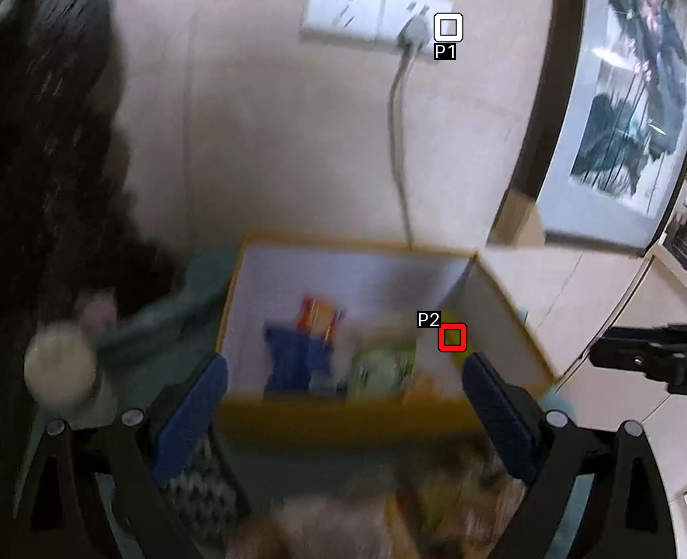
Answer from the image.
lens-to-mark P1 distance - 0.274 m
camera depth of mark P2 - 0.429 m
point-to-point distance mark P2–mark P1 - 0.427 m
